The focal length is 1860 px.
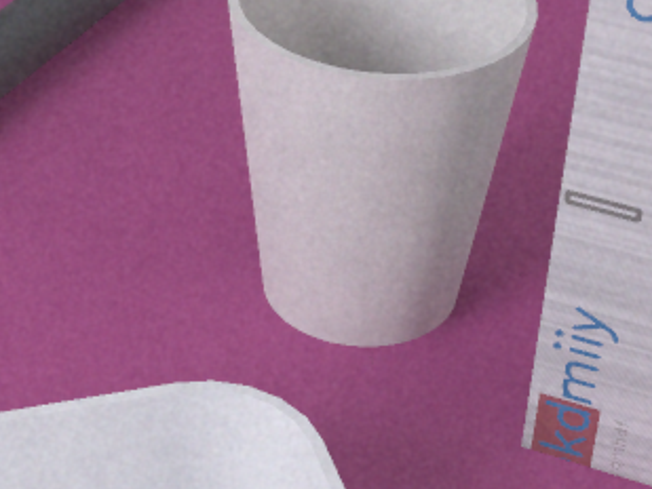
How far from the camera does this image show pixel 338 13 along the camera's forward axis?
1.870ft

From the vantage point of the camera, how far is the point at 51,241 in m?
0.598

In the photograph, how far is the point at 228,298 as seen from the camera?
0.579m

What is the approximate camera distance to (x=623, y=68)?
1.475ft
